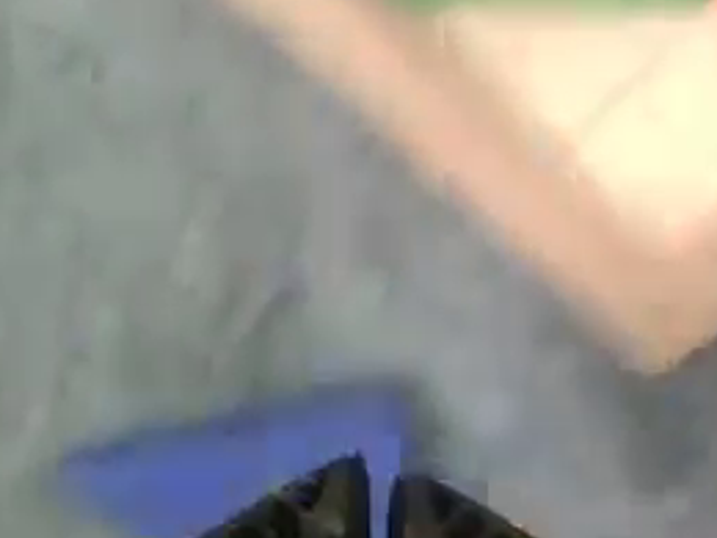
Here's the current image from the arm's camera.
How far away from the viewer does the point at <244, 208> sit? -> The image puts the point at <244, 208> at a depth of 16.5 centimetres.
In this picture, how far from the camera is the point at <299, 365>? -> The point at <299, 365> appears at a camera distance of 17.3 centimetres.
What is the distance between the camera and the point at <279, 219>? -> The distance between the camera and the point at <279, 219> comes out to 16.5 centimetres.
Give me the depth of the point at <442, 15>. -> The depth of the point at <442, 15> is 15.1 centimetres.
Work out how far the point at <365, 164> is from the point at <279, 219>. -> Taking depth into account, the point at <365, 164> and the point at <279, 219> are 1.4 centimetres apart.
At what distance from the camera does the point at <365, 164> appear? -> Looking through the camera, the point at <365, 164> is about 16.2 centimetres away.
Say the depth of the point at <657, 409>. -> The depth at the point at <657, 409> is 17.4 centimetres.
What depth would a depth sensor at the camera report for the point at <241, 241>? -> From the viewpoint of this photo, the point at <241, 241> is 16.6 centimetres away.
